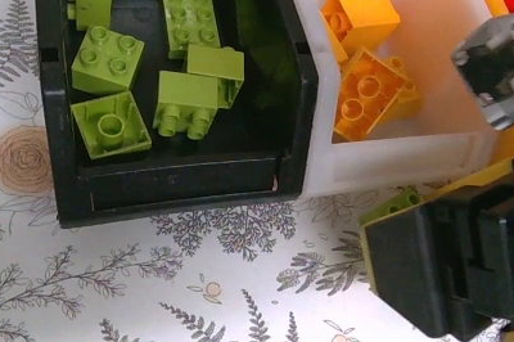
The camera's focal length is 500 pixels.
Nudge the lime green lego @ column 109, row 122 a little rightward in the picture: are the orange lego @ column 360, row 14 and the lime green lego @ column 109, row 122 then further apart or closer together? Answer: closer together
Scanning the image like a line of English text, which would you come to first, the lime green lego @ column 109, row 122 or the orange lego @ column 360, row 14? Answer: the lime green lego
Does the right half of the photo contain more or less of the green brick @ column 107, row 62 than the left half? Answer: less
